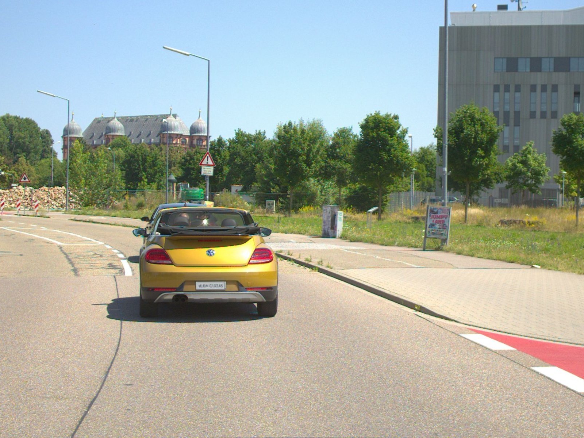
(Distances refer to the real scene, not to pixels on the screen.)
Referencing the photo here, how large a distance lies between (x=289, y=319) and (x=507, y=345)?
3.25m

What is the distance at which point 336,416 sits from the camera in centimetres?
903

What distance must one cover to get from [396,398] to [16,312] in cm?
859

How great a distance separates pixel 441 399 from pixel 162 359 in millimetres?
3422

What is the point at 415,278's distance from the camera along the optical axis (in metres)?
22.8

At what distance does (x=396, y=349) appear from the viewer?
516 inches

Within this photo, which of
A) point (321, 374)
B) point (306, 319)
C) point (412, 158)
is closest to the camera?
point (321, 374)

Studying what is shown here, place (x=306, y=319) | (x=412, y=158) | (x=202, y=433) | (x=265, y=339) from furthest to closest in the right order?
(x=412, y=158)
(x=306, y=319)
(x=265, y=339)
(x=202, y=433)

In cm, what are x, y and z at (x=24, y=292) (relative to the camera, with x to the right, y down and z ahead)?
(-440, 120, 2056)

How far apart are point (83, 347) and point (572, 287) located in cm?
972

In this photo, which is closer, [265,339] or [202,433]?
[202,433]

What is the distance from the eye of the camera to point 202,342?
1374 centimetres

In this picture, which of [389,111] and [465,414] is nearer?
[465,414]

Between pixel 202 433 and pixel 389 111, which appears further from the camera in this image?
pixel 389 111

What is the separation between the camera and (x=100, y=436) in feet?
27.3

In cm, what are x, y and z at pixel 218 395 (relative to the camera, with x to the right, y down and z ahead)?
(-59, 141, 1004)

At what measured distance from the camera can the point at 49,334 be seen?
14538 millimetres

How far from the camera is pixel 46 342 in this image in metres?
13.6

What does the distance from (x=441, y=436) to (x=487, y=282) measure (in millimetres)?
13456

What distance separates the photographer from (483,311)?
16709mm

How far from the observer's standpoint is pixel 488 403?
9.67 m

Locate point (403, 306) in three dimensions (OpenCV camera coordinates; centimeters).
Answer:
(162, 126, 1813)

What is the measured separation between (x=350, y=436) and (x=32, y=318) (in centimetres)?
883
